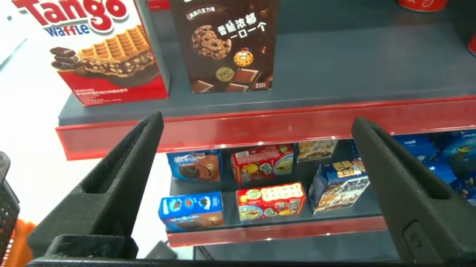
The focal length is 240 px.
Estimate the actual length of the blue box at <189, 211>. Measure in meters. ~0.123 m.
Measure how far the blue box at <189, 211> and the wafer box at <106, 62> are from each other. Measure in meters. ~0.335 m.
Looking at this photo, what's the depth of the blue box at <189, 211>? Measure in meters. ~0.471 m.
